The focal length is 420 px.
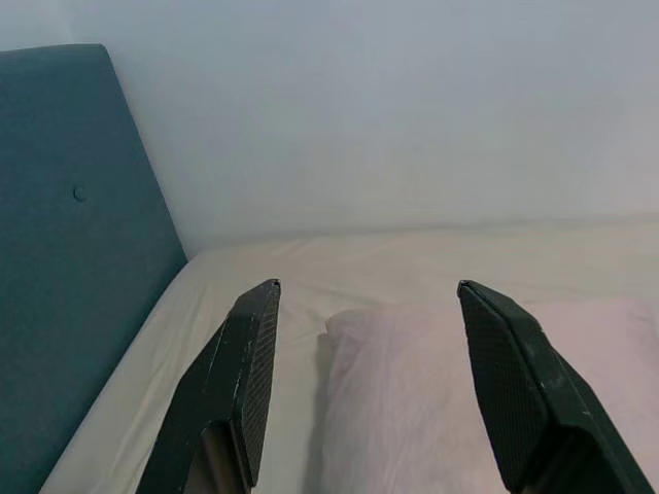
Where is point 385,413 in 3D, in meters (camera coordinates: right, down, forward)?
(0.051, 0.155, 0.374)

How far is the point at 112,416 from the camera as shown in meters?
0.60

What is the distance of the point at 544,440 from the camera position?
0.224 ft

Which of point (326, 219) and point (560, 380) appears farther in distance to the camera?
point (326, 219)

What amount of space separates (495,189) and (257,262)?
49.8 centimetres

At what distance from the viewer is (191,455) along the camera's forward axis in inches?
2.44

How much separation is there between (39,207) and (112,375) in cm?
28.3

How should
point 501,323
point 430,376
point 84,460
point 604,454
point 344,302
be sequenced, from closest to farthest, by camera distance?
point 604,454, point 501,323, point 430,376, point 84,460, point 344,302

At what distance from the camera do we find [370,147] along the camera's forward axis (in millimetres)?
798

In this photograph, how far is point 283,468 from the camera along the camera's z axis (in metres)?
0.49

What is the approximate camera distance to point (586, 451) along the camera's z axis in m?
0.06

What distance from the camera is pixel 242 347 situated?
7.9 centimetres

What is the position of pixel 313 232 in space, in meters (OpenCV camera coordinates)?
(-0.033, -0.020, 0.898)

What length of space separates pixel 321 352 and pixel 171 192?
487 millimetres

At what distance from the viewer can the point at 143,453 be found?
0.54m

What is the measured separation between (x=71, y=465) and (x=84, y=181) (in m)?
0.41

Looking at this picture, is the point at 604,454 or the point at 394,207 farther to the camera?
the point at 394,207

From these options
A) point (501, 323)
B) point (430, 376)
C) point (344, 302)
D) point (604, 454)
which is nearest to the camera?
point (604, 454)

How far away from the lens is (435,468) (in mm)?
314

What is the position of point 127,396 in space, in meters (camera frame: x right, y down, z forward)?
(-0.305, 0.235, 0.624)

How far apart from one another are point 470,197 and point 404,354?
1.643 ft

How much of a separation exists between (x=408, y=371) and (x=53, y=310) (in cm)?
49.2
